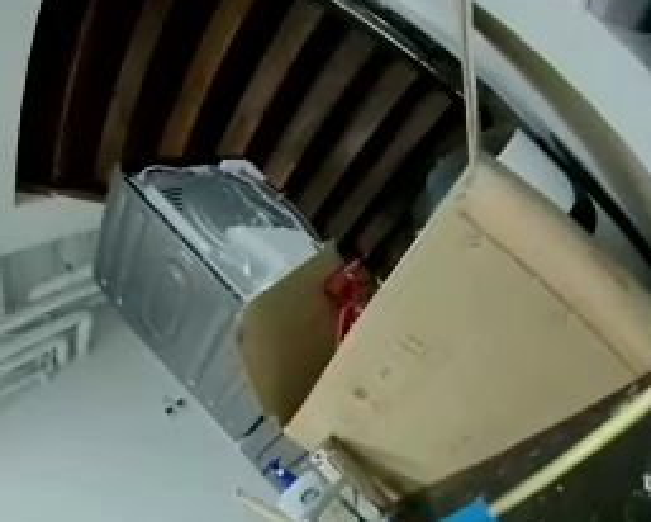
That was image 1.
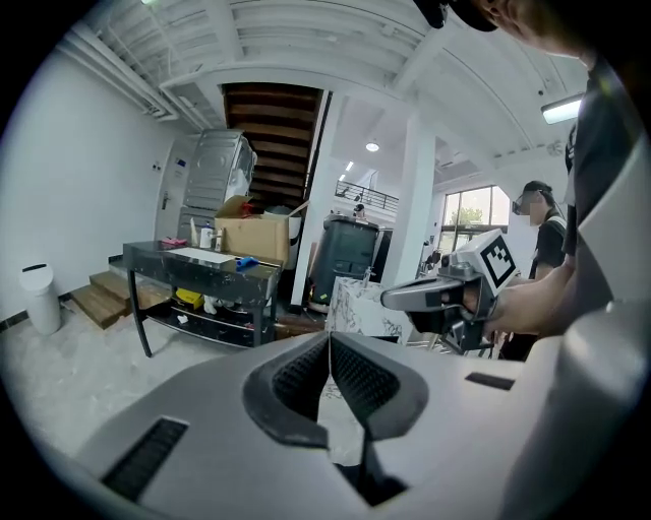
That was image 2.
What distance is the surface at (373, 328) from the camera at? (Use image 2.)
The depth is 0.79 m.
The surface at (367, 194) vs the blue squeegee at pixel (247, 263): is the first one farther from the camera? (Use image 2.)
Yep.
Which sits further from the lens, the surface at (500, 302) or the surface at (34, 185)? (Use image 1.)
The surface at (34, 185).
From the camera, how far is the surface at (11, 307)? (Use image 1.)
The camera is 1.92 m from the surface at (11, 307).
